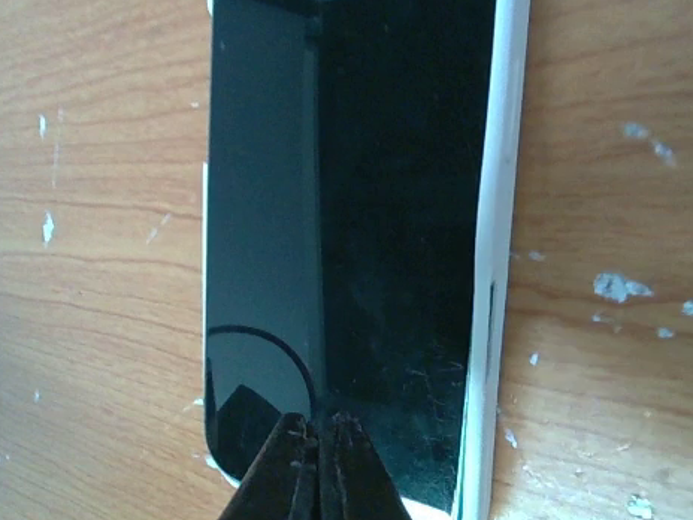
**Question:** What's the depth of the spot at [692, 136] in this frame? Reply in plain English.
**Answer:** The picture puts the spot at [692, 136] at a depth of 0.098 meters.

**Question:** Is the spot at [56, 351] nearer the camera than the spot at [344, 230], or is it the reverse? Reply in plain English.
**Answer:** The spot at [56, 351] and the spot at [344, 230] differ in depth, and the closer of them is the spot at [344, 230].

**Question:** How far does the camera sit from the spot at [560, 160]? Reply in plain English.
**Answer:** From the viewpoint of this photo, the spot at [560, 160] is 0.110 meters away.

**Question:** Is the spot at [151, 505] at less than 0.1 meters from the camera?
**Answer:** no

**Question:** For my depth test, please say which of the spot at [516, 23] and the spot at [330, 310] is the farther object. Reply in plain English.
**Answer:** Measured from the camera, the farther of the spot at [516, 23] and the spot at [330, 310] is the spot at [330, 310].

